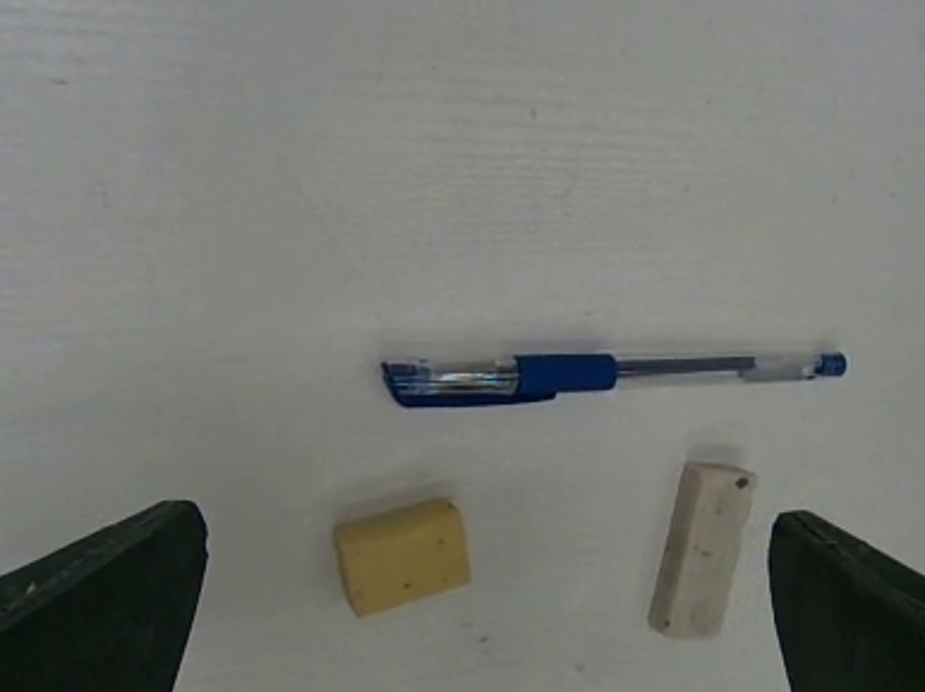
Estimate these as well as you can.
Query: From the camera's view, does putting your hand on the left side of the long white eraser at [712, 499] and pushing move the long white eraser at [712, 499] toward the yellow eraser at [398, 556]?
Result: no
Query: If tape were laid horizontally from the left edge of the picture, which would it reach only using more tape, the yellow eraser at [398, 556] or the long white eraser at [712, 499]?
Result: the long white eraser
